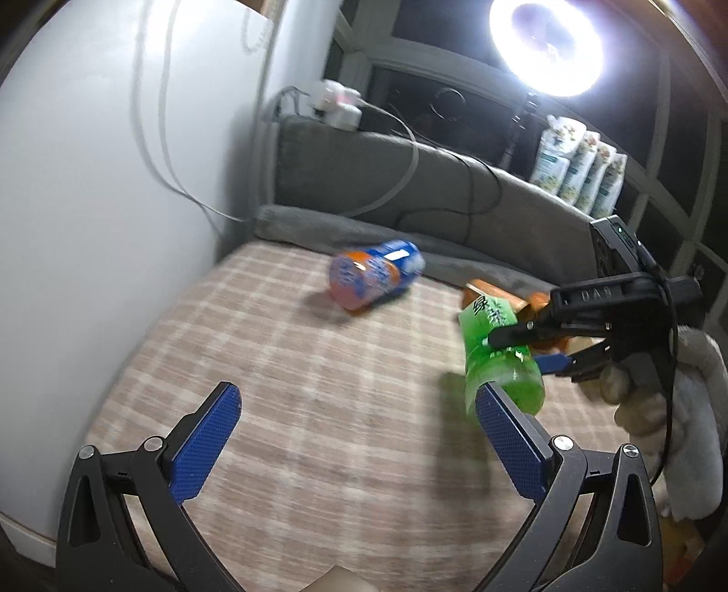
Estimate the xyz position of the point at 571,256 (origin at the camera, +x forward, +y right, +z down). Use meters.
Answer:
(0.424, 0.412, -0.091)

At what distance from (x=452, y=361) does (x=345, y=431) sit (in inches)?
6.10

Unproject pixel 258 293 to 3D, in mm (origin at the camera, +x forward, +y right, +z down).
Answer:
(328, -123, -12)

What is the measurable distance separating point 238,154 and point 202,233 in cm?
15.0

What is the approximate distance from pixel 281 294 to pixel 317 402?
0.513 feet

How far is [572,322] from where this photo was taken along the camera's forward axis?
0.148 m

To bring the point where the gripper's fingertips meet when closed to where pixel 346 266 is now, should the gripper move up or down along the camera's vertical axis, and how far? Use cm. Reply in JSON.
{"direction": "up", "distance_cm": 7.6}

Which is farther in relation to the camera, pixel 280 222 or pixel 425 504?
pixel 280 222

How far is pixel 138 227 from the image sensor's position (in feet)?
0.762

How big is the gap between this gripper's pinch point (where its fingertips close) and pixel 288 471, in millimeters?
106

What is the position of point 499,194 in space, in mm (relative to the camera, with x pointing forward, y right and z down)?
(397, 233, -180)

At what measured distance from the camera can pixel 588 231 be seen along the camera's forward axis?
0.390 m

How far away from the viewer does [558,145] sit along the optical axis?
1.541 ft

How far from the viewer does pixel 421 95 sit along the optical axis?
0.939 m

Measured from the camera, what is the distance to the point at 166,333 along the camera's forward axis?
9.54 inches

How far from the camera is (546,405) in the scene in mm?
264

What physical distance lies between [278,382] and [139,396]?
132 mm

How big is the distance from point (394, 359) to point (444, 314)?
12.6cm

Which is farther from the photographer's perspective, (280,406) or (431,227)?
(431,227)

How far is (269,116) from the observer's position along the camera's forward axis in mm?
395

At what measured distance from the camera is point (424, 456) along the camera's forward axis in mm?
199

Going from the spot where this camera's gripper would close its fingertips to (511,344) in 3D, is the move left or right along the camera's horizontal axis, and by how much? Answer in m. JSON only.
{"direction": "right", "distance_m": 0.121}

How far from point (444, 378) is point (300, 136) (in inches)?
16.40

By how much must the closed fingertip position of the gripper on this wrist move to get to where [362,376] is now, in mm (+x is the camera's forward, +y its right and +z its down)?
(127, 3, 35)

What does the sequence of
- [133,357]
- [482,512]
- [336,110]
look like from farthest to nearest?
[336,110], [133,357], [482,512]

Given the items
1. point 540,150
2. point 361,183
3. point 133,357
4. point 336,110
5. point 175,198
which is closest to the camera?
point 133,357

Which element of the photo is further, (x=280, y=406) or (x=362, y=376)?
(x=362, y=376)
